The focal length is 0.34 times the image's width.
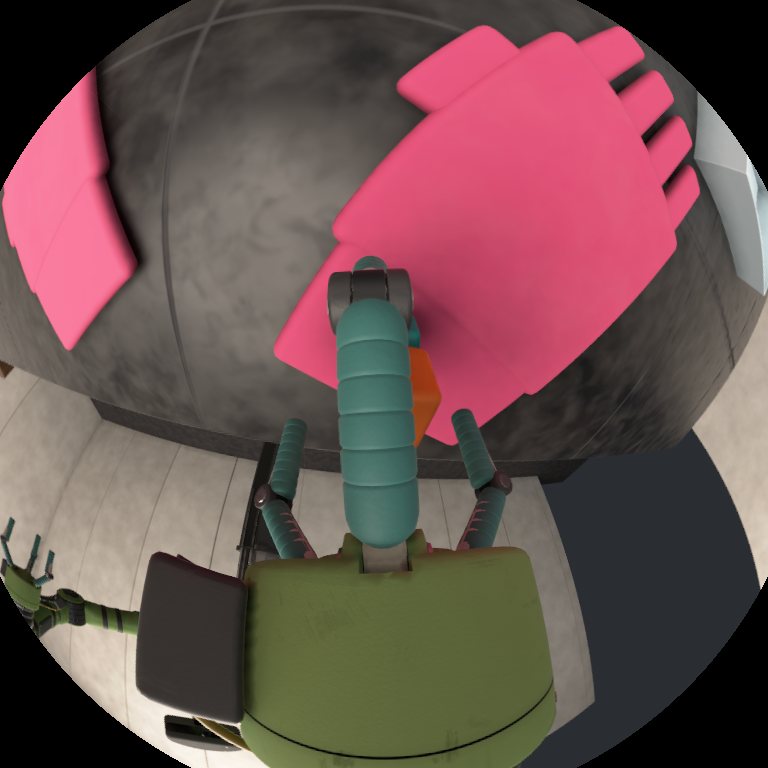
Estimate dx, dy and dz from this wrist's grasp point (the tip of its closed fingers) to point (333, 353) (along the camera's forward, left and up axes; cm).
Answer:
(4.1, 3.1, 2.0)

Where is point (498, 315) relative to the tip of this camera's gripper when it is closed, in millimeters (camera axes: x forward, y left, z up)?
(25, -80, 45)

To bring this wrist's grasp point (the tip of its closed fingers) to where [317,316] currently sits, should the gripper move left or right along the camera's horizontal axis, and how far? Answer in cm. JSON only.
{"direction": "left", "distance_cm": 3.8}

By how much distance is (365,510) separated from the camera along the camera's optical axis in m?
0.038

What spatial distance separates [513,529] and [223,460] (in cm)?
244.3

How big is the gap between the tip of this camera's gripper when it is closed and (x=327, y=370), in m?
0.063

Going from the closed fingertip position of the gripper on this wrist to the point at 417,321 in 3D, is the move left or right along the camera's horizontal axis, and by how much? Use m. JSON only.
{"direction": "right", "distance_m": 0.025}

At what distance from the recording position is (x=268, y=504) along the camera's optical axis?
10.5 cm

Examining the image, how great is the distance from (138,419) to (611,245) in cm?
259.5

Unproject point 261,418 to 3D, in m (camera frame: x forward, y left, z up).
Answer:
(0.241, 0.124, -0.035)

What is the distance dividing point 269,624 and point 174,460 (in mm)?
2285

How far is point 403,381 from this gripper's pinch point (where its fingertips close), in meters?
0.090

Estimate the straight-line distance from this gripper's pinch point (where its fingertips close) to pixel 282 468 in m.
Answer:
0.066

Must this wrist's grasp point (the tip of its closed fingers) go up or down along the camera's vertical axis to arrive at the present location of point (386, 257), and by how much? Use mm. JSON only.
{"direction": "up", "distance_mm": 69}

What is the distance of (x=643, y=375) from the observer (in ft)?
0.779

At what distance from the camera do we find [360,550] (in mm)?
41

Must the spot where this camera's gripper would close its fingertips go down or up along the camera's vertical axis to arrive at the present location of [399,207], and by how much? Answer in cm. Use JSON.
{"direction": "up", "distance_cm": 9.1}

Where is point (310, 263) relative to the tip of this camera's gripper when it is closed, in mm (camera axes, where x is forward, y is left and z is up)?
(18, 44, 77)

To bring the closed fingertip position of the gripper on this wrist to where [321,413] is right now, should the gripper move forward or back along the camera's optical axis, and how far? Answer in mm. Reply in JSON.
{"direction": "forward", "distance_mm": 107}

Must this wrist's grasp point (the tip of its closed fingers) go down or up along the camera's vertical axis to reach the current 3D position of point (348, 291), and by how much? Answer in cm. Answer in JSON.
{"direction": "up", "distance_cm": 1.6}
